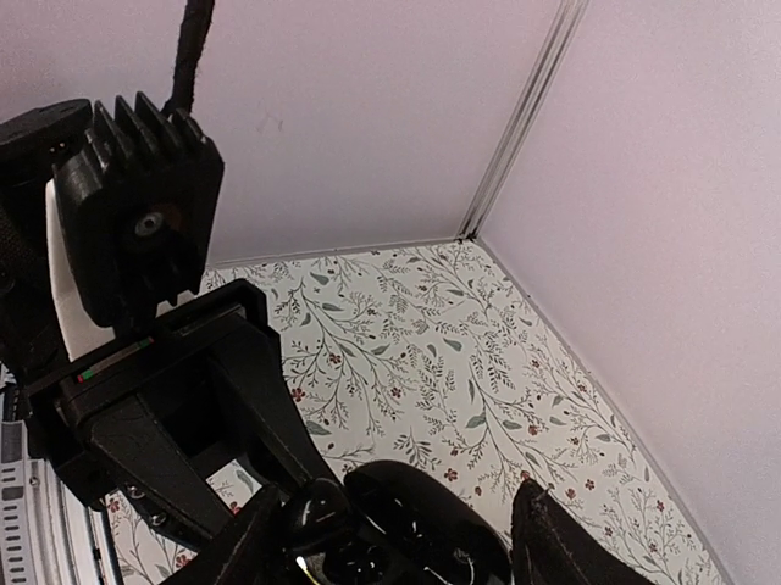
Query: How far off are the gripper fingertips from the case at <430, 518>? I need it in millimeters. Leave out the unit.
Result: 10
